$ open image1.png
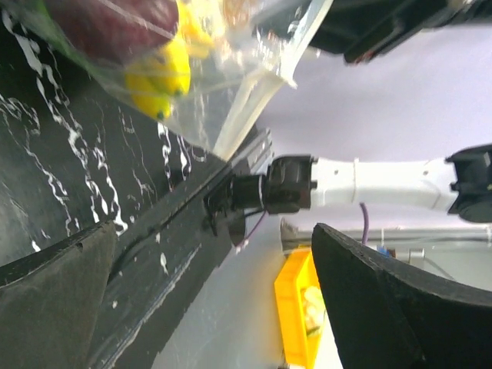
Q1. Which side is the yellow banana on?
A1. left

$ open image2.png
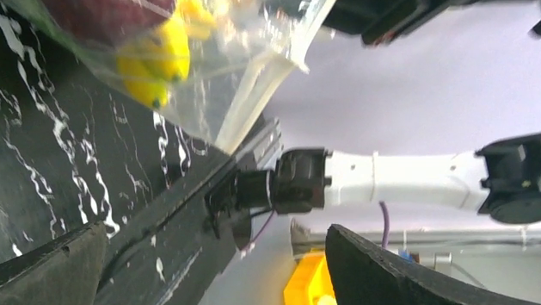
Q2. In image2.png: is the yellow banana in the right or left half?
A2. left

